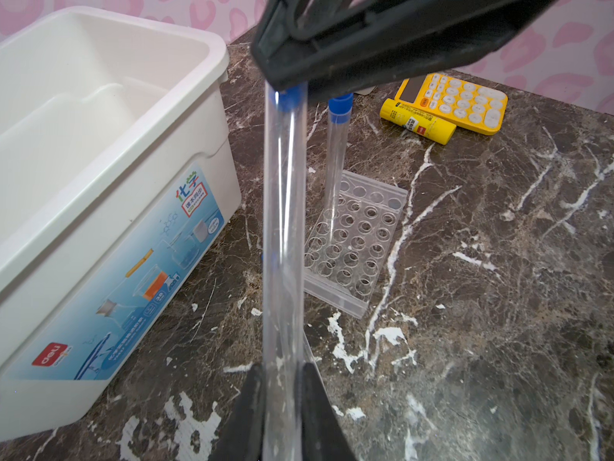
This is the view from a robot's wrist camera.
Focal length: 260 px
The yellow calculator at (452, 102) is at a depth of 39cm.
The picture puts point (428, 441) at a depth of 22cm.
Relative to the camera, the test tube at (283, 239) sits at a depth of 9cm.
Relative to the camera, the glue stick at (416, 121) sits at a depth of 36cm.
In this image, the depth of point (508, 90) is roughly 42cm.
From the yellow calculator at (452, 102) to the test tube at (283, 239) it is 40cm.
